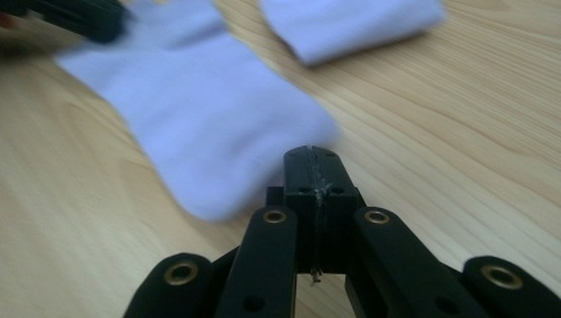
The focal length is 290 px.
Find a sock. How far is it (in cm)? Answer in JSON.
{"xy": [217, 115], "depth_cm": 15.2}
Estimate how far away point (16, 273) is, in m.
0.12
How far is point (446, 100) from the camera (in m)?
0.15
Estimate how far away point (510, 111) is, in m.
0.15
